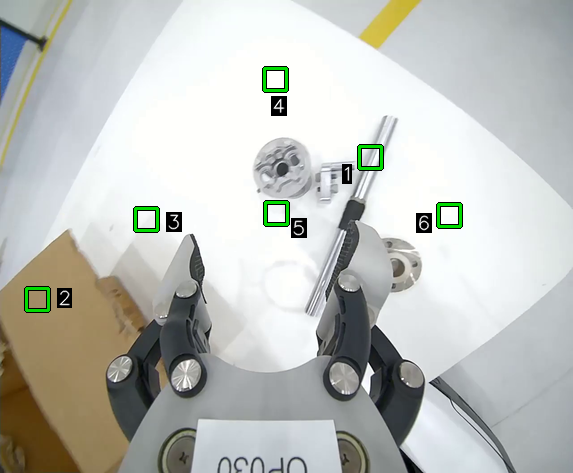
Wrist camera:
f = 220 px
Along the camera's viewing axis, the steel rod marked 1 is 225 mm out.
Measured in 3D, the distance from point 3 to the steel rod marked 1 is 327 mm.
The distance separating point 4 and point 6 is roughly 255 mm.
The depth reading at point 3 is 334 mm.
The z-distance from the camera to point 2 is 209 mm.
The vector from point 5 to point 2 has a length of 272 mm.
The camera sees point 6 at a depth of 204 mm.
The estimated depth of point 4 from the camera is 267 mm.
